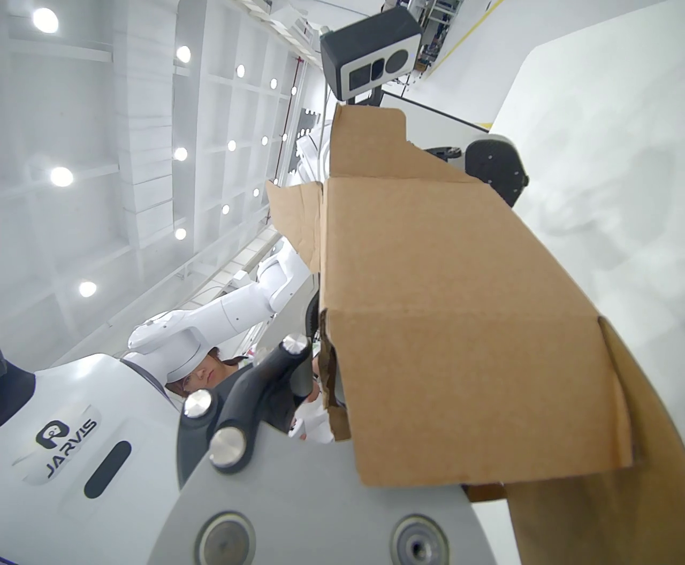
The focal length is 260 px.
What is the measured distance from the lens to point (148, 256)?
14.036ft

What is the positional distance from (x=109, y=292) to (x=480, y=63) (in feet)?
18.12

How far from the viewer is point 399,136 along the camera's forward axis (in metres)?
0.12

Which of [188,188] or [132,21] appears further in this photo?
[188,188]

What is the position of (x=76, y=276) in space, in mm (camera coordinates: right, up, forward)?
(-3626, -199, 3289)

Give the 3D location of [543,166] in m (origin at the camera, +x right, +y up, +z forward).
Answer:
(0.244, 0.115, 0.289)

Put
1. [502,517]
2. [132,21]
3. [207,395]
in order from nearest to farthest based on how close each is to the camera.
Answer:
[207,395]
[502,517]
[132,21]

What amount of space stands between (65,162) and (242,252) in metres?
3.81

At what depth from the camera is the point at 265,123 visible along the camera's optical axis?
5526mm

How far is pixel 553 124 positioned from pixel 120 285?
17.332 feet

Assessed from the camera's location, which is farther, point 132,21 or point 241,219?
point 241,219

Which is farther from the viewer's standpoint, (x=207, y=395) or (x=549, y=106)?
(x=549, y=106)

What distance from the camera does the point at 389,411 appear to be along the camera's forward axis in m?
0.06

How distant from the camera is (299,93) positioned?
5710mm

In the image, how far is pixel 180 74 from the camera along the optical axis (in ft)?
11.95

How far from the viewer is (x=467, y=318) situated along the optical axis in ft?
0.22

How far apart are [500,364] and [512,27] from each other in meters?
2.61

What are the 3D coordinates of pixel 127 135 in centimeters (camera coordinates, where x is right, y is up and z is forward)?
(-290.2, 175.7, 333.4)

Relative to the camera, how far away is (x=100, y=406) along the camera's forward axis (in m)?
0.31

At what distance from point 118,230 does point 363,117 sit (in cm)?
493.8

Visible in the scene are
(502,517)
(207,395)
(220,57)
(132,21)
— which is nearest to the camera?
(207,395)

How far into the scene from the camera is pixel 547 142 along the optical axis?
11.51 inches

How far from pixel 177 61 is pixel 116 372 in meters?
4.87
